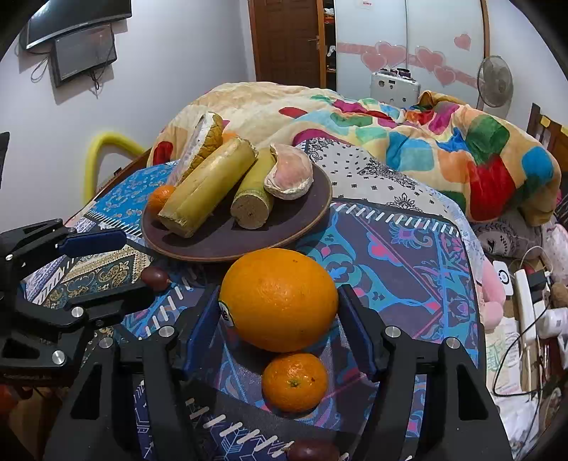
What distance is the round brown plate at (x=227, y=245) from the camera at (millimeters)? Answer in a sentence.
In this image, the depth of the round brown plate at (x=227, y=245) is roughly 169 mm.

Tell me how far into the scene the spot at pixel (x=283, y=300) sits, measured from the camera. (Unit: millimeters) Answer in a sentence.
Along the camera's viewing axis, the spot at pixel (x=283, y=300) is 91 mm out.

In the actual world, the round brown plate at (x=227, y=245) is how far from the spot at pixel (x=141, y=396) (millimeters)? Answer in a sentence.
The distance from the round brown plate at (x=227, y=245) to the spot at pixel (x=141, y=396) is 131 mm.

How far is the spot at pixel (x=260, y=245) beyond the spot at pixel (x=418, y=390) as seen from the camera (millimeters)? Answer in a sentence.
Depth-wise, the spot at pixel (x=260, y=245) exceeds the spot at pixel (x=418, y=390) by 76 mm.

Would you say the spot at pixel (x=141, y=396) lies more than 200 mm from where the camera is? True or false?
False.

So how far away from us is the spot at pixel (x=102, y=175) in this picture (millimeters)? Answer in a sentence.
The distance from the camera to the spot at pixel (x=102, y=175) is 945 mm.

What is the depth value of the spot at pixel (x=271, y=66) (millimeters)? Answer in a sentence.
The camera is separated from the spot at pixel (x=271, y=66) by 2030 mm.

